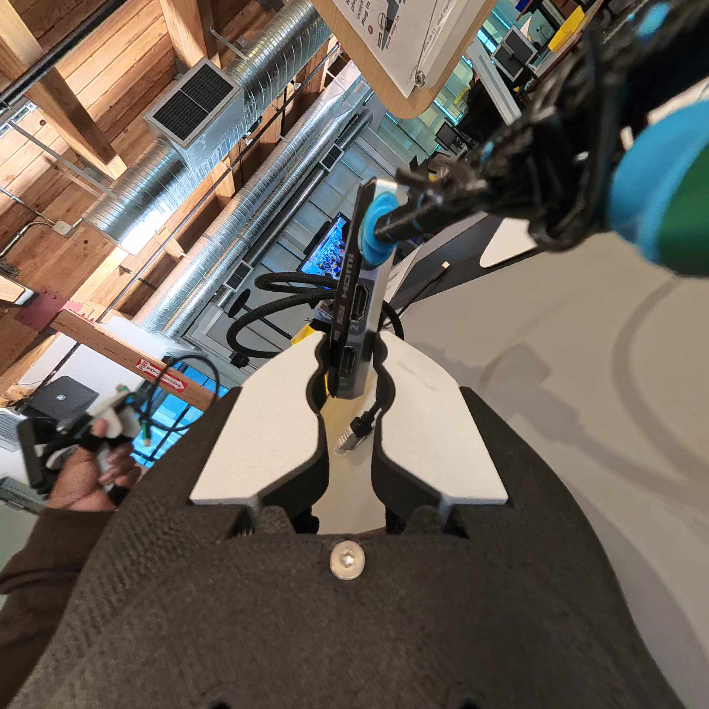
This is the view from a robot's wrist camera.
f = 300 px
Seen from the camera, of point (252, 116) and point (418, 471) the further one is point (252, 116).
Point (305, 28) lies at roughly 8.5 feet from the camera.
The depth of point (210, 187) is 13.7 feet.
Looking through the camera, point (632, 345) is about 0.4 feet away.
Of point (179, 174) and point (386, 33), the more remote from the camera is point (179, 174).
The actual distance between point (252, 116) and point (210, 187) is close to 6.2 feet.
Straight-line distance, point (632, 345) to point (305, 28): 12.5 feet.
